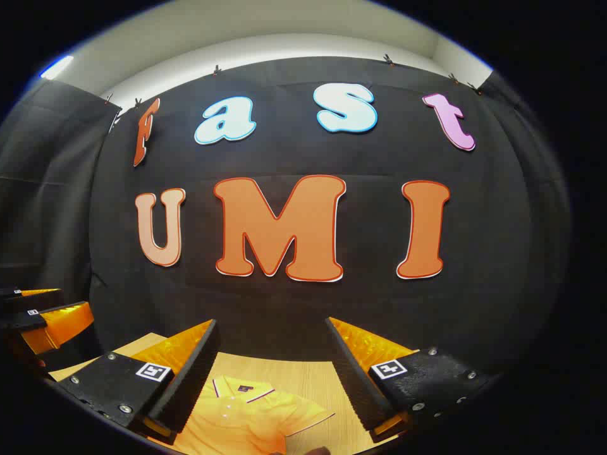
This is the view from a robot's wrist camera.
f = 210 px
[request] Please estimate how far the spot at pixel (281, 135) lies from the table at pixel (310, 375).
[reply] 30.7 inches
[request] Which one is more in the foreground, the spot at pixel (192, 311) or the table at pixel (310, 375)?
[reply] The table at pixel (310, 375)
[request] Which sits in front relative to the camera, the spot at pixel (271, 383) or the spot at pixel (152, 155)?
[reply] The spot at pixel (271, 383)
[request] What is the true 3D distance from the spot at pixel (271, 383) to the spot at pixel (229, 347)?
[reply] 8.2 inches
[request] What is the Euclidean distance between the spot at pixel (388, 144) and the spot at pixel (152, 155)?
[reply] 29.6 inches
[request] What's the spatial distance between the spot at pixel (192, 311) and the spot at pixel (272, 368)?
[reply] 13.2 inches
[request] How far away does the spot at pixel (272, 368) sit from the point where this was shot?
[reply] 19.0 inches
